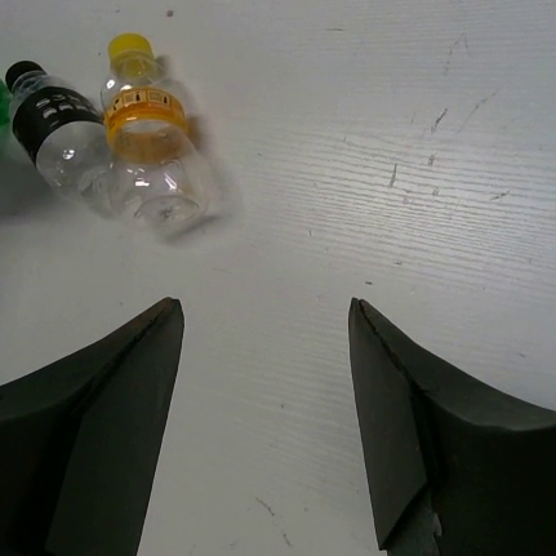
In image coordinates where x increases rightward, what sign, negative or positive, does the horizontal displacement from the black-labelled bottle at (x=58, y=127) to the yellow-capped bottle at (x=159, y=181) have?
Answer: Positive.
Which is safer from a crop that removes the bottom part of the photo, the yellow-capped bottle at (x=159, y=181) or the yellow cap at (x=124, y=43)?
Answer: The yellow cap.
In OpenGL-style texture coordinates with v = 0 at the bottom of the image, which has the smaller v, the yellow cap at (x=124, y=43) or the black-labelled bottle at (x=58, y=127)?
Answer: The black-labelled bottle.
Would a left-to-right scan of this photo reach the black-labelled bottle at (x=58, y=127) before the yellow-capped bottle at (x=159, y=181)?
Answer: Yes.
